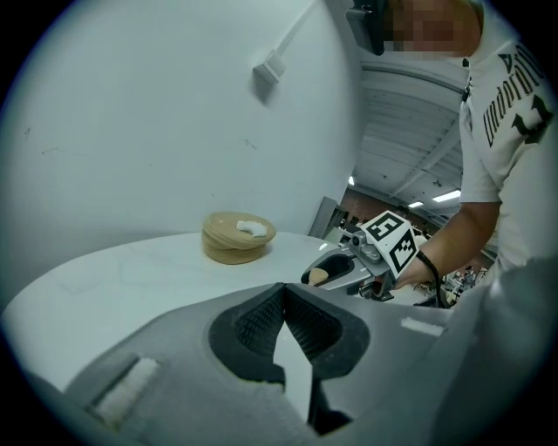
Report the depth value at pixel [275, 148].
[A] 11.3 inches [B] 19.7 inches
[B] 19.7 inches

Estimate depth: pixel [189, 134].
[A] 10.1 inches [B] 6.2 inches
[A] 10.1 inches

Pick the nearer of pixel [267, 249] and pixel [229, 259].
[A] pixel [229, 259] [B] pixel [267, 249]
[A] pixel [229, 259]

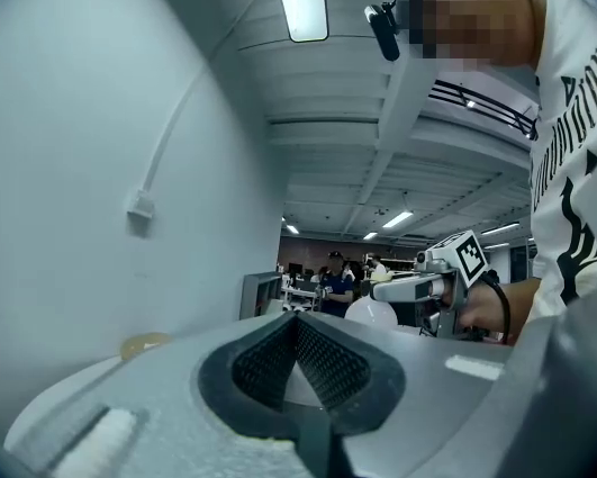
Report the depth value at pixel [345, 92].
[A] 86.8 inches [B] 45.0 inches [C] 23.4 inches [D] 12.1 inches
[B] 45.0 inches

Estimate depth: pixel [244, 149].
[A] 47.8 inches [B] 99.8 inches
[A] 47.8 inches

Pick the nearer of pixel [190, 219] and pixel [150, 321].
[A] pixel [150, 321] [B] pixel [190, 219]
[A] pixel [150, 321]

